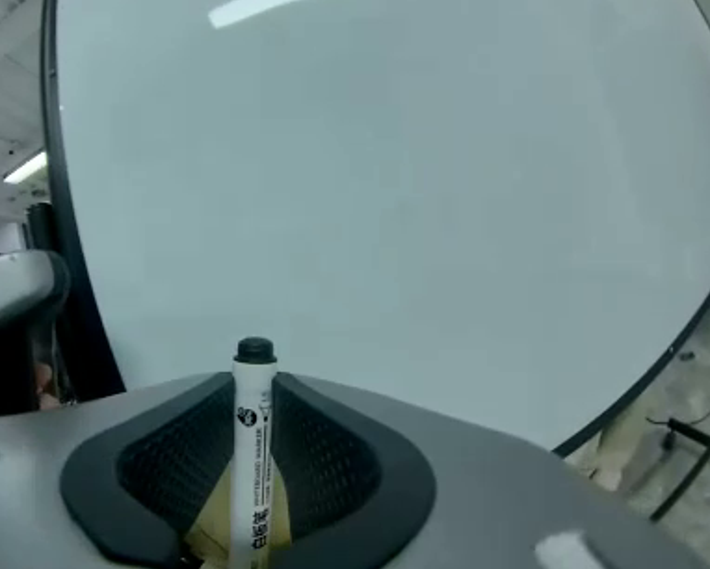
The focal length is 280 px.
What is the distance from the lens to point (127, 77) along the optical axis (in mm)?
108

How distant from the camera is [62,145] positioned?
104mm

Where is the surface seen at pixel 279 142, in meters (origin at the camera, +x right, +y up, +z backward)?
(-0.038, 0.078, -0.137)

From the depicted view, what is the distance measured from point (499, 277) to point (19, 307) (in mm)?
248

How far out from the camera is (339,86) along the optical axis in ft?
0.459

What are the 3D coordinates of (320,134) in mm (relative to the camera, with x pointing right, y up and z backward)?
(-15, 82, -142)

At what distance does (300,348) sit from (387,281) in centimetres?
6.1

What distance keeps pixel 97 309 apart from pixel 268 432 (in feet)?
0.444

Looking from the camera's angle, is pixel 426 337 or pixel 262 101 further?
pixel 426 337

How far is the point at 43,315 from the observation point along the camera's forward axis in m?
0.079

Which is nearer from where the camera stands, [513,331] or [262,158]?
[262,158]

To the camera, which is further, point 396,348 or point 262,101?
point 396,348

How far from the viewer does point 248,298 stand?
0.477ft

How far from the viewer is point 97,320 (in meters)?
0.129

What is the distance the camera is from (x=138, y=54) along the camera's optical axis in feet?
0.353

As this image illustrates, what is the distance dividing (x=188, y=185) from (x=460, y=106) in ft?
0.556

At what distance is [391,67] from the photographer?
0.476ft

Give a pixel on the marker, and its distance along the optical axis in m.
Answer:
(251,469), 0.098 m
